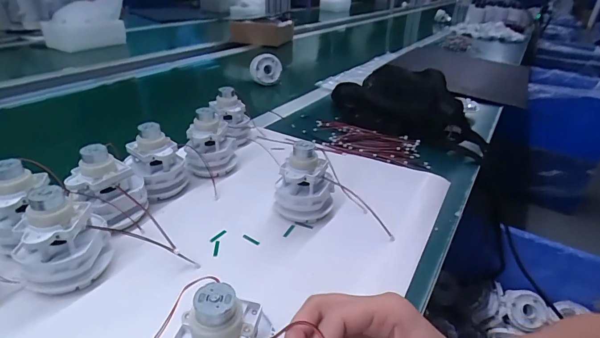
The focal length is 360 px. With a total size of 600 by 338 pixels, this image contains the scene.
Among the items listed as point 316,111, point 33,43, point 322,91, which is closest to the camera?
point 316,111

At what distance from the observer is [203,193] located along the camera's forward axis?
0.438 metres

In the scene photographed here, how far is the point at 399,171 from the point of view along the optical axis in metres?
0.526

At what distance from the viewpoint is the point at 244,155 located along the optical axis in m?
0.513

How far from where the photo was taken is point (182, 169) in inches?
17.55

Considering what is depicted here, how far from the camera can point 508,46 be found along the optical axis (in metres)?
2.060

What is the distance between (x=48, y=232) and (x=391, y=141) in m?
0.476

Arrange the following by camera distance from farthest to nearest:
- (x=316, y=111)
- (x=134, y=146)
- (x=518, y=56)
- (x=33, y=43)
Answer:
1. (x=518, y=56)
2. (x=33, y=43)
3. (x=316, y=111)
4. (x=134, y=146)

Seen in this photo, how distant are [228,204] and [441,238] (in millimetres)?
245

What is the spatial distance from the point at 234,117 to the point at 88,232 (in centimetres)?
28.4

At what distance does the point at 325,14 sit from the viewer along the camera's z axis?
91.39 inches

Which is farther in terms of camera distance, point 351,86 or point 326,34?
point 326,34

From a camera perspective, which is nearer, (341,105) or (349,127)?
(349,127)

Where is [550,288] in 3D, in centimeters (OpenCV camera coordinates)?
(49.8, 23.8, 70.9)

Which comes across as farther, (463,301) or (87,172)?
(463,301)

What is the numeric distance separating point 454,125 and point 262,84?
43.9 cm

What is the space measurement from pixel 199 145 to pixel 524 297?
2.189 ft

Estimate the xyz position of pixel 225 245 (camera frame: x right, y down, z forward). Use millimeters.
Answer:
(-76, 78, 362)

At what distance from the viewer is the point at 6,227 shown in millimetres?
322

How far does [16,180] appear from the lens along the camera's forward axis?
321 millimetres

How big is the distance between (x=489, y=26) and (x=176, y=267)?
261.0 cm

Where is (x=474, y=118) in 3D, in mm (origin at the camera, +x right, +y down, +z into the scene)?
(377, -109, 771)

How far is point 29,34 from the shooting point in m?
1.218
